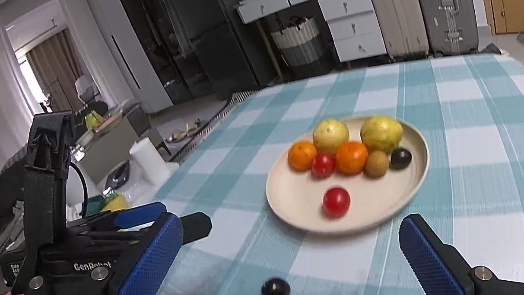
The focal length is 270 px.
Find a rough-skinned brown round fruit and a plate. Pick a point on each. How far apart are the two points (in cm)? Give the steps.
Rough-skinned brown round fruit: pixel (378, 161), depth ~ 28.1 cm
Plate: pixel (294, 194), depth ~ 32.4 cm
Difference across the image ~ 10.1 cm
Depth difference = 32.4 - 28.1 = 4.3 cm
Straight-line distance = sqrt(difference across the image**2 + depth difference**2) = sqrt(10.1**2 + 4.3**2) = 11.0 cm
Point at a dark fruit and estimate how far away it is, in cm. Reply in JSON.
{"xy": [274, 290], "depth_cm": 20.4}
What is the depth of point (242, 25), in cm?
194.3
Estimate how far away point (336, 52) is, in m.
1.855
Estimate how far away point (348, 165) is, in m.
0.301
